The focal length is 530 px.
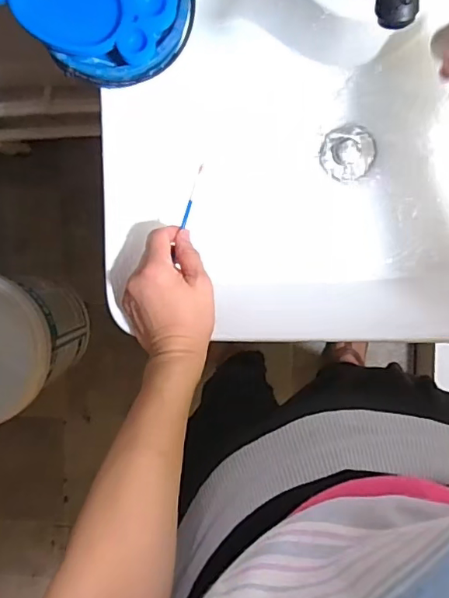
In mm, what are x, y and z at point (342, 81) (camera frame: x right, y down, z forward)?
(126, -231, 547)

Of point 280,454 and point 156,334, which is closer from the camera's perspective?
point 280,454

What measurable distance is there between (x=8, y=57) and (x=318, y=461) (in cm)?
74.5

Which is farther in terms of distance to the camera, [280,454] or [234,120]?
[234,120]

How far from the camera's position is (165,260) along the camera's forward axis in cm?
45.2

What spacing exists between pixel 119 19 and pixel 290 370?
1.024 m

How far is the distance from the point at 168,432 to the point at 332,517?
0.474 ft

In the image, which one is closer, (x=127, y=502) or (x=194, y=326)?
(x=127, y=502)

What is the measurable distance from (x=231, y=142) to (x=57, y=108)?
490 mm

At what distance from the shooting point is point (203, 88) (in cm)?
53.5

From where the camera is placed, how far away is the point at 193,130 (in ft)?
1.774

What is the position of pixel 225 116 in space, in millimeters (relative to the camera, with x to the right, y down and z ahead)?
(1, -193, 546)

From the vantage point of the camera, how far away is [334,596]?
255 mm

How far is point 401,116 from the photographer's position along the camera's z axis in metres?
0.545

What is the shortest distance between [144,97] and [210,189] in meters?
0.114

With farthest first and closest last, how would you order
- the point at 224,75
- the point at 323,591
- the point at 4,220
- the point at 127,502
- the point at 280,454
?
1. the point at 4,220
2. the point at 224,75
3. the point at 280,454
4. the point at 127,502
5. the point at 323,591

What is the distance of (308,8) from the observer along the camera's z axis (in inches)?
18.17

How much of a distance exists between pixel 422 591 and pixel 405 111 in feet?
1.518

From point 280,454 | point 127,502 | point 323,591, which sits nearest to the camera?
point 323,591

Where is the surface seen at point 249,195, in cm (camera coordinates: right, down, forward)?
(2.7, -11.3, 56.5)

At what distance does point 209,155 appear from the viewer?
54.9 cm

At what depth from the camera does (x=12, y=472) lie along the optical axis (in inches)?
55.71

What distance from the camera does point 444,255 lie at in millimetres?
546
